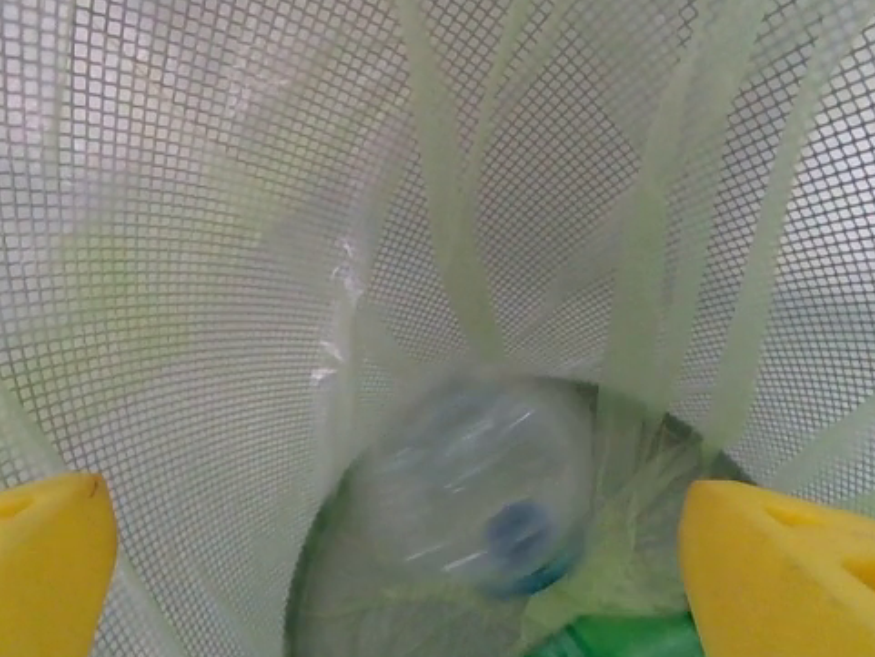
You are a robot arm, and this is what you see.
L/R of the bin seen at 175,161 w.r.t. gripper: left
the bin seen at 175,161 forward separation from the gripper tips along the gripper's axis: 92 mm
